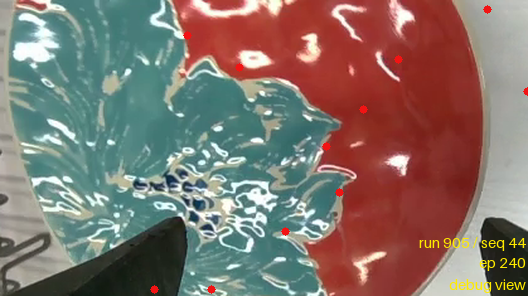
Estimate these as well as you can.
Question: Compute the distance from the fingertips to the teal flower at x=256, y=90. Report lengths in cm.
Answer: approx 9 cm

